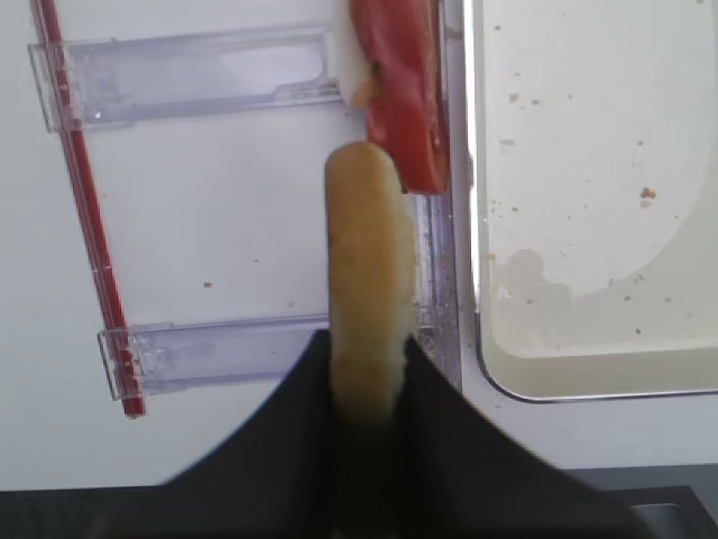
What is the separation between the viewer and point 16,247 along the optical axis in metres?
0.279

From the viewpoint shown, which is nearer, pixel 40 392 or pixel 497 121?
pixel 497 121

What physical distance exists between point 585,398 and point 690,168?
0.373ft

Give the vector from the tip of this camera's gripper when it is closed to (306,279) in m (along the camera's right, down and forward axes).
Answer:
(-0.028, -0.010, 0.154)

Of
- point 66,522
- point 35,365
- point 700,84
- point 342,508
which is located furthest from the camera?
point 66,522

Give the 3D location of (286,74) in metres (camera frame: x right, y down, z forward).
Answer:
(-0.033, -0.076, 0.247)

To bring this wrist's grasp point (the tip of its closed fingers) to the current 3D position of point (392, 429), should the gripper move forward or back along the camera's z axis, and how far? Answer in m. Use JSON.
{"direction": "back", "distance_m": 0.031}

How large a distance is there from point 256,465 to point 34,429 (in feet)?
1.004

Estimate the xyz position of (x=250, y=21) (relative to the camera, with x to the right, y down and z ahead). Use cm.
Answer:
(-4.8, -9.7, 24.2)

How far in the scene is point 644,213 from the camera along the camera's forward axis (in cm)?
25.4

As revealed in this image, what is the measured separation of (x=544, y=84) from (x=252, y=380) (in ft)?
0.671

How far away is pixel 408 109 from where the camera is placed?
0.583 ft

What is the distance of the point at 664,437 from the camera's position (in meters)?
0.290

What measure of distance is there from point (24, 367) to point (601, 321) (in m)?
0.302

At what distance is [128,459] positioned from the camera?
313 mm

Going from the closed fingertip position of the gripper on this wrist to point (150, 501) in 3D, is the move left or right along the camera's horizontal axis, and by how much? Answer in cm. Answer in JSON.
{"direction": "left", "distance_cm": 2.3}

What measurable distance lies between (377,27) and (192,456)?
0.253m

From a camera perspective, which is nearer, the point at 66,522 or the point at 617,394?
the point at 617,394

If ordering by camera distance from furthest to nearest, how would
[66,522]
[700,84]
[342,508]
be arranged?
[66,522] > [700,84] > [342,508]

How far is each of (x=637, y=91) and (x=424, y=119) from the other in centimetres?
11.8

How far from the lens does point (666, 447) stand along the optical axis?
29.2 cm

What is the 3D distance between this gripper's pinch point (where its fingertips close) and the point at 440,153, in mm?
97

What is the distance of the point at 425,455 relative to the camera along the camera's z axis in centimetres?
7.1

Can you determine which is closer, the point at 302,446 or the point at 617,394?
the point at 302,446

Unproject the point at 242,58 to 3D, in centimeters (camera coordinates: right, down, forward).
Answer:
(-5.2, -8.2, 24.6)

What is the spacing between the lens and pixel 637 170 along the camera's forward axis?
24.8 centimetres

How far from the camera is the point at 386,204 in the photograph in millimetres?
97
